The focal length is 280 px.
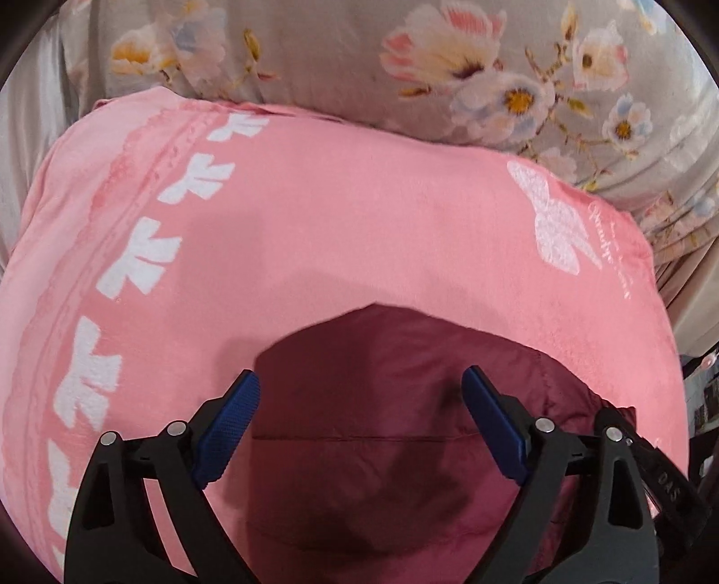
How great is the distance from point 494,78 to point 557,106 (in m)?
0.173

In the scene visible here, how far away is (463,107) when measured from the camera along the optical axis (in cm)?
39.4

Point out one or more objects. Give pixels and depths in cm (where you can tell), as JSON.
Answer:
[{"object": "maroon quilted jacket", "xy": [382, 431]}, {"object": "pink bow-print blanket", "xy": [360, 225], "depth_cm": 33.0}]

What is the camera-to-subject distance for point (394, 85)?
0.368 m

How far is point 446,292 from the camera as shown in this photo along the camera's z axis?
0.298 meters

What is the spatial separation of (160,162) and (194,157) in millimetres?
60

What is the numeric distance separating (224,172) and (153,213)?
121 mm

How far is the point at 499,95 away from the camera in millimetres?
354

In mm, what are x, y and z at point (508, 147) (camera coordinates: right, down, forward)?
(334, -323, 494)

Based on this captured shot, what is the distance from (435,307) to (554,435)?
0.750 feet

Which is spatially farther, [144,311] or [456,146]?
[456,146]

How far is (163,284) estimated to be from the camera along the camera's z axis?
0.241 m

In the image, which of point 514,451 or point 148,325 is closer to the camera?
point 514,451

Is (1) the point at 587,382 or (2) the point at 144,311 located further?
(1) the point at 587,382

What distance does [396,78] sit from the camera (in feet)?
1.160

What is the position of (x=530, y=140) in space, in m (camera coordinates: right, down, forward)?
(0.383, -0.338, 0.463)

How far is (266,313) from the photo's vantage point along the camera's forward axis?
249mm

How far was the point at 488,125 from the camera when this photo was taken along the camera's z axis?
431 millimetres
